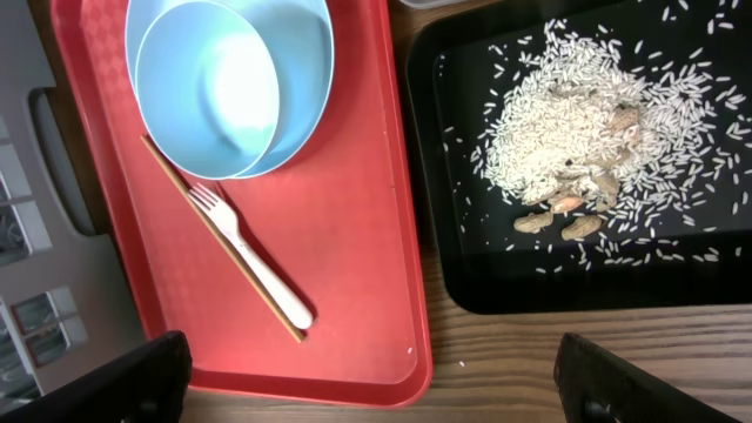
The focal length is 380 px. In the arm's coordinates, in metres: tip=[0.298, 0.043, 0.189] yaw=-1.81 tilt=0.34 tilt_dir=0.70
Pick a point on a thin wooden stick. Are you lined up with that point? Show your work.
Thin wooden stick: at (223, 241)
Spot straight below the gripper: (446, 202)
Gap right in the picture ≈ -0.197 m
Gap up in the picture ≈ -0.051 m
Picture right, in the arm's axes = (cos(yaw), sin(yaw)) = (cos(-1.81), sin(-1.81)) = (-0.237, -0.972)
Picture up, in the arm's axes = (-sin(yaw), cos(yaw)) = (0.972, -0.237)
Move = gap right · picture right + gap up · picture up = -0.197 · (-0.237, -0.972) + (-0.051) · (0.972, -0.237) = (-0.003, 0.204) m
Goal = tip + move = (0.298, 0.043) + (-0.003, 0.204) = (0.295, 0.247) m
Distance to move = √((-0.003)² + 0.204²) = 0.204 m
Lined up (within 0.02 m)? 0.204 ≥ 0.02, so no
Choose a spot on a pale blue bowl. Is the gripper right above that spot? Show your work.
Pale blue bowl: at (207, 87)
Spot straight below the gripper: (446, 202)
Gap right in the picture ≈ -0.200 m
Gap up in the picture ≈ 0.082 m
Picture right, in the arm's axes = (cos(yaw), sin(yaw)) = (cos(-1.81), sin(-1.81)) = (-0.237, -0.972)
Picture up, in the arm's axes = (-sin(yaw), cos(yaw)) = (0.972, -0.237)
Move = gap right · picture right + gap up · picture up = -0.200 · (-0.237, -0.972) + 0.082 · (0.972, -0.237) = (0.127, 0.175) m
Goal = tip + move = (0.298, 0.043) + (0.127, 0.175) = (0.425, 0.218) m
Distance to move = √(0.127² + 0.175²) = 0.216 m
Lined up (within 0.02 m)? 0.216 ≥ 0.02, so no
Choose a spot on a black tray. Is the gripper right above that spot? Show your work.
Black tray: at (495, 282)
Spot straight below the gripper: (446, 202)
Gap right in the picture ≈ 0.038 m
Gap up in the picture ≈ -0.062 m
Picture right, in the arm's axes = (cos(yaw), sin(yaw)) = (cos(-1.81), sin(-1.81)) = (-0.237, -0.972)
Picture up, in the arm's axes = (-sin(yaw), cos(yaw)) = (0.972, -0.237)
Move = gap right · picture right + gap up · picture up = 0.038 · (-0.237, -0.972) + (-0.062) · (0.972, -0.237) = (-0.069, -0.022) m
Goal = tip + move = (0.298, 0.043) + (-0.069, -0.022) = (0.229, 0.021) m
Distance to move = √((-0.069)² + (-0.022)²) = 0.072 m
Lined up (within 0.02 m)? 0.072 ≥ 0.02, so no
